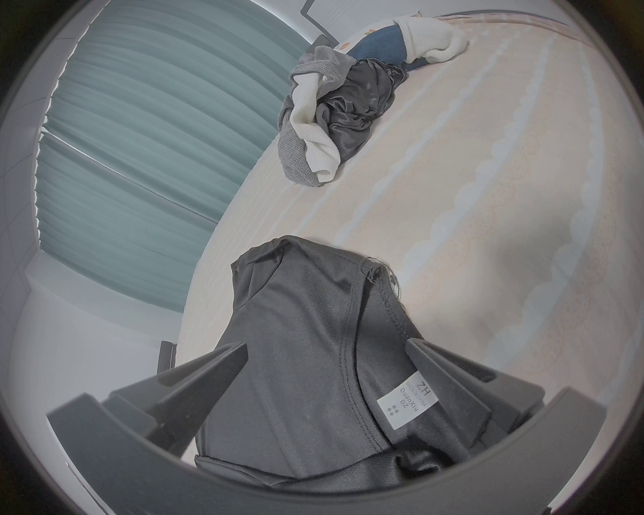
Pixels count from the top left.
[INFO] measured depth of point (331, 269): 0.147 m.
[INFO] point (208, 340) z distance from camera: 0.388 m.
[INFO] farther of point (272, 403) and point (186, 201): Point (186, 201).
[INFO] point (198, 250) distance from lens: 1.587 m.
[INFO] point (180, 247) depth from viewpoint: 1.486 m.
[INFO] distance from point (186, 201) to point (272, 403): 1.724 m.
[INFO] point (208, 340) distance from point (198, 250): 1.583 m.
[INFO] point (359, 300) camera depth: 0.124 m.
